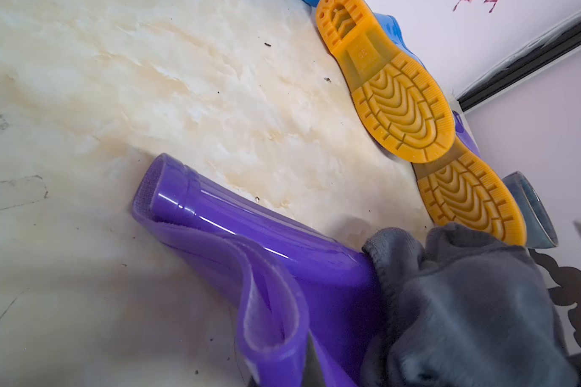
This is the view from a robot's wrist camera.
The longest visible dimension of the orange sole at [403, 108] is 23.6 centimeters.
